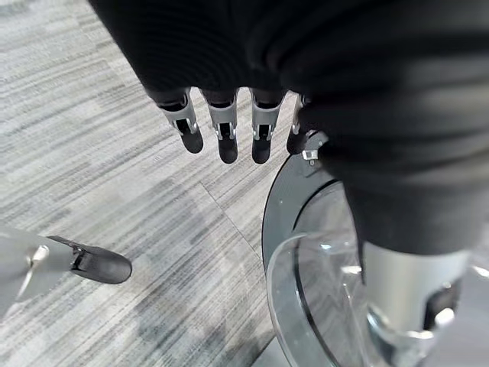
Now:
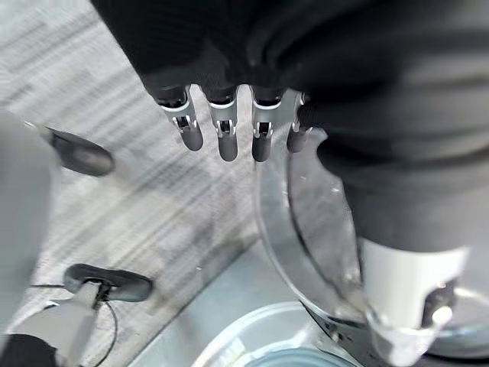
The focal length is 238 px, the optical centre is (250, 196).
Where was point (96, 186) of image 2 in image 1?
[113, 293]
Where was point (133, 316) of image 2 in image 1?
out of view
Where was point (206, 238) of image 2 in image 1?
[218, 340]
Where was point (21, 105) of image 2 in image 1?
[58, 226]
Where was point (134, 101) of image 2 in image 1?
[154, 212]
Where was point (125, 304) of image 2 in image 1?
out of view
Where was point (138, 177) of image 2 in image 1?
[153, 280]
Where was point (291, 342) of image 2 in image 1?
out of view
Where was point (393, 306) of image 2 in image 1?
on the gripper
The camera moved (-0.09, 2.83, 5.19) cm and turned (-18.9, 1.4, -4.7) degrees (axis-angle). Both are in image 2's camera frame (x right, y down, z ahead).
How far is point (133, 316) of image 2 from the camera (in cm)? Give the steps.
Same point in image 1: out of view, so can't triangulate
Depth ≈ 56.0 cm
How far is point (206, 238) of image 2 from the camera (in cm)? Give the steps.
Same point in image 1: (218, 340)
Lens distortion: small
Corrected for the turn = (218, 340) rotated by (18.9, -1.4, 4.7) degrees = (209, 245)
Parallax in y = 245 - 238 = 7 px, too small to triangulate
Depth ≈ 60.5 cm
